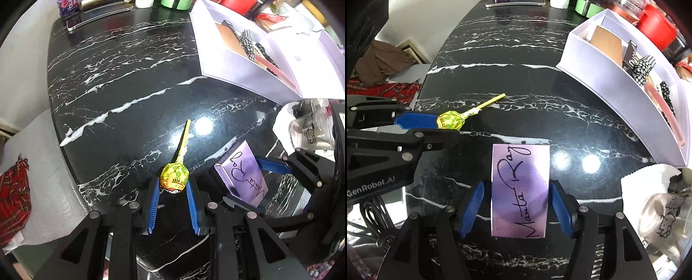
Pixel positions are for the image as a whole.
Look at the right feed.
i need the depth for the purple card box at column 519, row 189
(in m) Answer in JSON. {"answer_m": 0.106}
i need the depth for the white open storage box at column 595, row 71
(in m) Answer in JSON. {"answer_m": 0.103}
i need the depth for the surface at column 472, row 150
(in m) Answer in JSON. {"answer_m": 0.131}
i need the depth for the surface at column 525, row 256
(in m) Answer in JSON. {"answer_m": 0.112}
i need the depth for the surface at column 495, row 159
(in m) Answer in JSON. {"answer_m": 0.112}
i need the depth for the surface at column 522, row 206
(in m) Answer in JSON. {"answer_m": 0.104}
